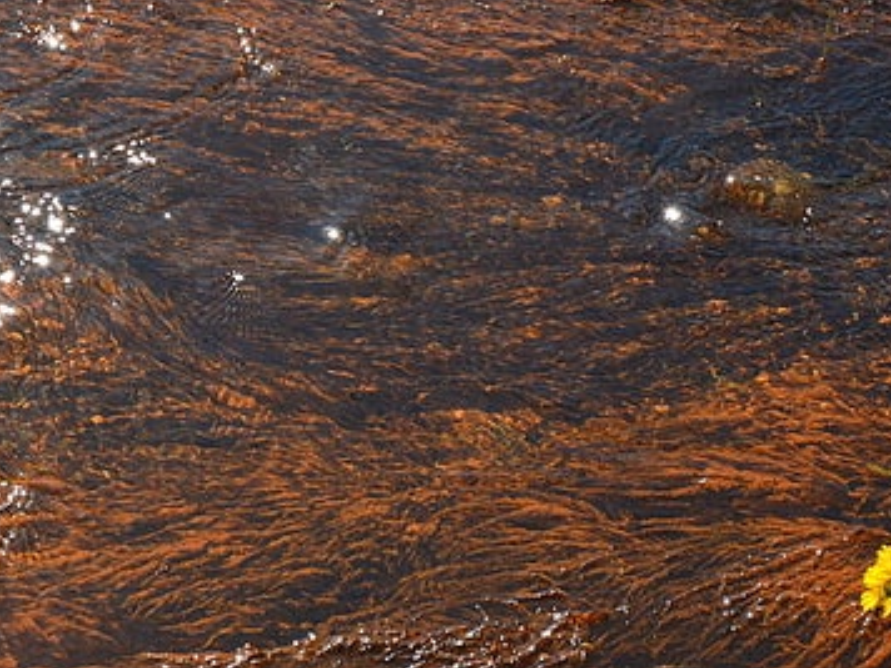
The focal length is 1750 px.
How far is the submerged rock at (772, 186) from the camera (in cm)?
450.4
